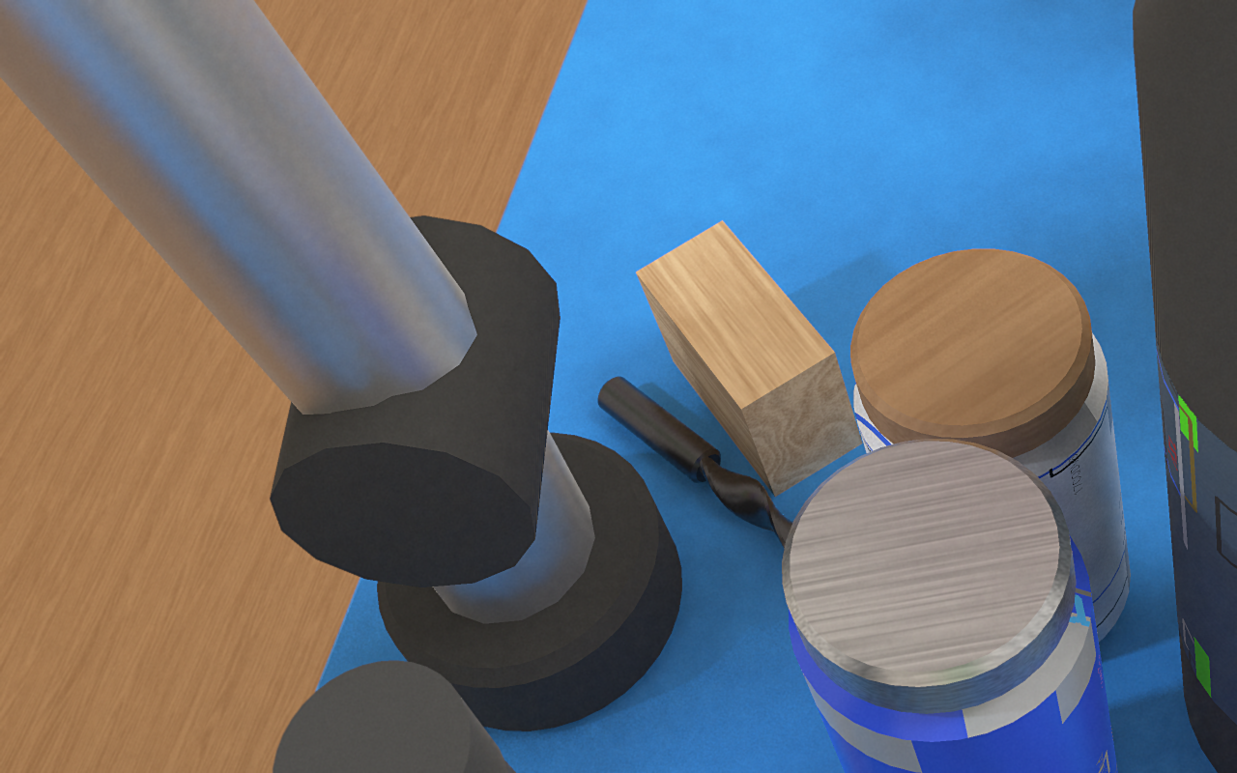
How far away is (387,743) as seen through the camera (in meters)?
0.252

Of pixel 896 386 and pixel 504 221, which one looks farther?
pixel 504 221

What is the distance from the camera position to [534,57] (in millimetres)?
2057

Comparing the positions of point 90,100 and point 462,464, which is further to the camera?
point 462,464

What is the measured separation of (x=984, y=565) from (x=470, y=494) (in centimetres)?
13.9

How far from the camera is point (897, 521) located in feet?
1.143

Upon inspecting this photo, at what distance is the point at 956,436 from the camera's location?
398 mm

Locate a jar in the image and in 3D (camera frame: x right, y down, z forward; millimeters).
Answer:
[946, 616], at (61, 43, 333)

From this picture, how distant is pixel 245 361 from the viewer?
1.891 meters

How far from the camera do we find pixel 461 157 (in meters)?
1.990

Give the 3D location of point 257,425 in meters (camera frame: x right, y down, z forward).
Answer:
(-0.370, 0.040, 1.830)

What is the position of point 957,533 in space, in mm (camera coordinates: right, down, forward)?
(65, 28, 343)

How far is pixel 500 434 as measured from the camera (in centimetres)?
42.7

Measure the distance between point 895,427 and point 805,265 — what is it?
7.56 inches

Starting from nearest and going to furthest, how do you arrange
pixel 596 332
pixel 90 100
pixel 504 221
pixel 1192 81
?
1. pixel 1192 81
2. pixel 90 100
3. pixel 596 332
4. pixel 504 221

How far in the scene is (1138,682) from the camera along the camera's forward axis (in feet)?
1.552

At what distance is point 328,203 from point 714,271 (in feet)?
0.595

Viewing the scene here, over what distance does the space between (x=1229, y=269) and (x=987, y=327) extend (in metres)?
0.123
